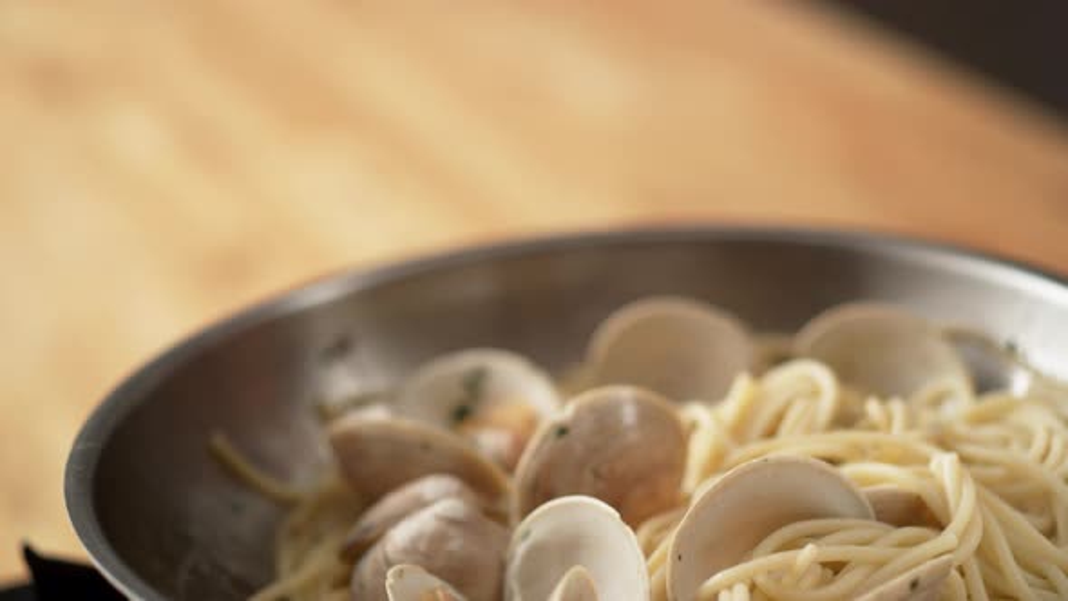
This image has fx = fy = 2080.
### What's the depth of the open clam shell at (408, 457) in this frame?
A. 21.7 in
B. 12.8 in
A

### What's the depth of the clam at (607, 455) in this frame?
A. 20.6 in
B. 34.9 in
C. 12.2 in
A

### What's the depth of the white clam at (880, 350) in this frame?
A. 43.3 in
B. 23.9 in
B

### What's the depth of the point at (337, 516) in this frame?
A. 46.2 in
B. 23.1 in
B

### What's the depth of the point at (397, 395) in this frame?
A. 24.1 in
B. 12.1 in
C. 48.2 in
D. 96.1 in
A

### What's the depth of the point at (366, 395) in this frame?
A. 52.3 in
B. 35.8 in
C. 24.6 in
D. 16.9 in
C

### Range to the point at (656, 502)?
A. 43.7 in
B. 21.1 in
C. 30.4 in
B

